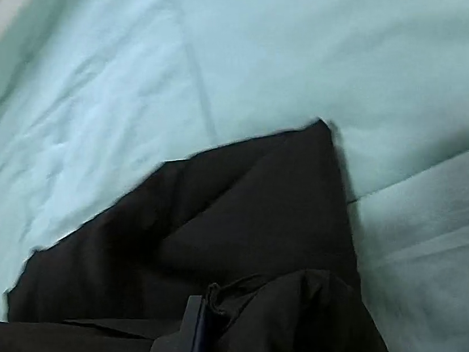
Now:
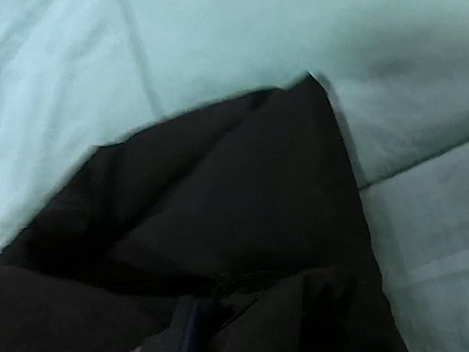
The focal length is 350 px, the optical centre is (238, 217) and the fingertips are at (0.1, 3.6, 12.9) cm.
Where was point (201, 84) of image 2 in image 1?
[248, 123]
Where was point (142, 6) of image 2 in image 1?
[207, 60]
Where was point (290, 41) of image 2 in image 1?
[313, 99]
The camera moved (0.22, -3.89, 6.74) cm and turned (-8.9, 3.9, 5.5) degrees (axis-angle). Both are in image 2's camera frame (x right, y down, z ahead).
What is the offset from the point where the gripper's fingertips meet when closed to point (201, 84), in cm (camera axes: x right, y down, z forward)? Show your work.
Same point in image 1: (248, 123)
Lens distortion: too large to triangulate
Estimated depth ~ 17.3 cm
Right of the camera ~ -2.0 cm
Down from the camera ~ -6.9 cm
From the fingertips = (right, down, depth) - fingertips = (-2.0, -6.9, 17.3) - (0.1, 3.6, 12.9) = (-2.1, -10.5, 4.4) cm
Between the fingers? no
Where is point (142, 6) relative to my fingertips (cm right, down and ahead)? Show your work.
Same point in image 1: (207, 60)
Lens distortion: too large to triangulate
Estimated depth ~ 19.0 cm
Right of the camera ~ -6.2 cm
Down from the camera ~ -13.6 cm
From the fingertips = (right, down, depth) - fingertips = (-6.2, -13.6, 19.0) - (0.1, 3.6, 12.9) = (-6.3, -17.2, 6.1) cm
Between the fingers? no
